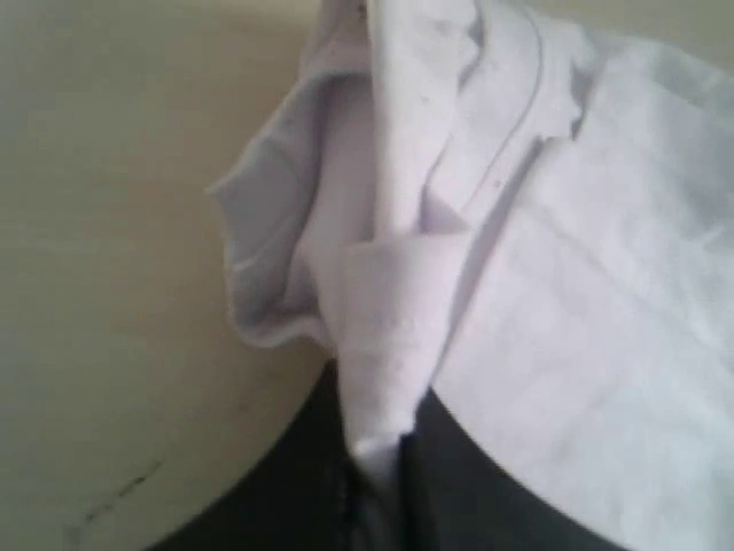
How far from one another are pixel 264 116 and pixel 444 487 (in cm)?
14.5

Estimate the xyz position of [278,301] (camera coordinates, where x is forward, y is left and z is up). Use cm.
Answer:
(16.5, 2.5, -1.5)

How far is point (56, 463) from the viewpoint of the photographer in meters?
0.155

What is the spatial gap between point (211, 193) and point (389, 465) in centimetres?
11.1

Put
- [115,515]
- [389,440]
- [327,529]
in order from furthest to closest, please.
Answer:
[115,515] > [389,440] > [327,529]

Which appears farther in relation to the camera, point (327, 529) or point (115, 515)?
point (115, 515)

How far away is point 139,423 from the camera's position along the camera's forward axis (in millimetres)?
160

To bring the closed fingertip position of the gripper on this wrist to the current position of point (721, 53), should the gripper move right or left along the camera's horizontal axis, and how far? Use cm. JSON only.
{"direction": "right", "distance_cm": 13.5}

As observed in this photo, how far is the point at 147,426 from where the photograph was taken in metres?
0.160

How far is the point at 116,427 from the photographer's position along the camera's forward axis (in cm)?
15.9

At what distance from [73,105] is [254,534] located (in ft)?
0.538

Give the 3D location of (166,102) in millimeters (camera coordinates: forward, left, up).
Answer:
(185, 65, 48)

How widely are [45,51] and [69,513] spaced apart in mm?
141

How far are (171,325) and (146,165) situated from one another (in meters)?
0.052

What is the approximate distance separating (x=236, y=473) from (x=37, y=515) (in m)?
0.052

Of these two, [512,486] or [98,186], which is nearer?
[512,486]

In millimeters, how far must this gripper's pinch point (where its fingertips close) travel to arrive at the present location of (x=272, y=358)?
58

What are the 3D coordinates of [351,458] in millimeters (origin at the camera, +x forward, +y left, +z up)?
(86, 2, -32)

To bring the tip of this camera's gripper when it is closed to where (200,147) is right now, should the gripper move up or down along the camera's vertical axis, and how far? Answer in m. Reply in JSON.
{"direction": "up", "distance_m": 0.065}

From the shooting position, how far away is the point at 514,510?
0.065m

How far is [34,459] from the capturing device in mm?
155

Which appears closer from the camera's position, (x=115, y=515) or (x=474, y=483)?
(x=474, y=483)

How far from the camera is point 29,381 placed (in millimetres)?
160

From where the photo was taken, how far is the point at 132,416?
0.161m

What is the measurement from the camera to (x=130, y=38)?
189 mm

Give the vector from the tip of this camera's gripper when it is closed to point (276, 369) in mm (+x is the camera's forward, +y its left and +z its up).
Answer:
(49, 28, -4)

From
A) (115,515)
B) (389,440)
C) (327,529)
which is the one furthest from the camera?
(115,515)
